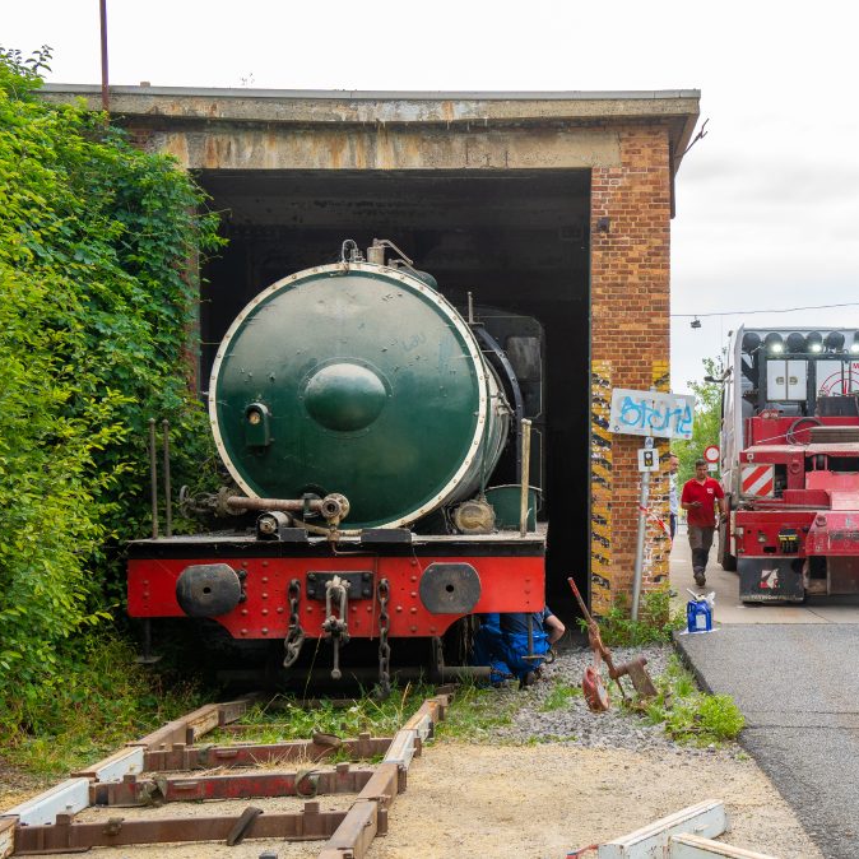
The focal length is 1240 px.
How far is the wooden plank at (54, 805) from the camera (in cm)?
498.8
